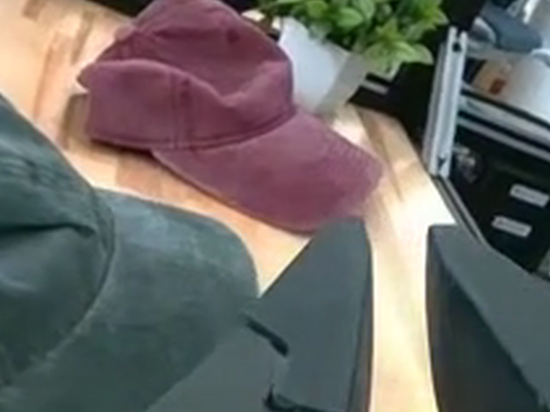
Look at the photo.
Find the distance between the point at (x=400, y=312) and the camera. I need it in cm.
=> Approximately 54.3 centimeters.
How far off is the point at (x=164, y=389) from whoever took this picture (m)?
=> About 0.365 meters from the camera.
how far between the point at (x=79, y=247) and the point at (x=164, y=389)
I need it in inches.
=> 2.8 inches
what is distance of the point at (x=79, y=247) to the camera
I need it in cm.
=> Around 34.8 centimeters.
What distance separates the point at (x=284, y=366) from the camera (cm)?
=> The camera is 6.9 centimeters from the point at (x=284, y=366).
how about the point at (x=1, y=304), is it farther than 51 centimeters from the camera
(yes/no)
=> No.
